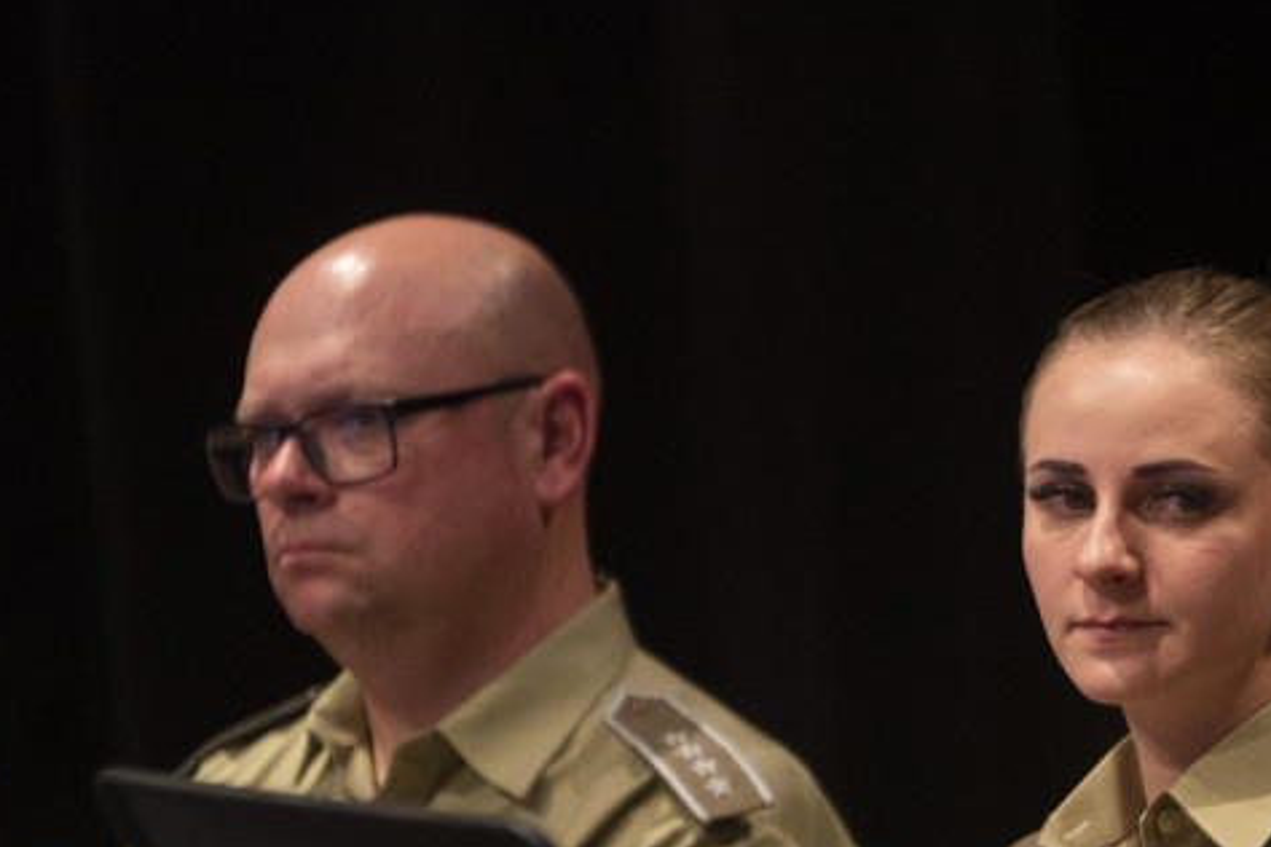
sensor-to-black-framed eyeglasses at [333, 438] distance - 2.69m
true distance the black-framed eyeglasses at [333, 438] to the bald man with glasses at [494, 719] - 0.18m
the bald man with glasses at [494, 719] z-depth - 2.69m
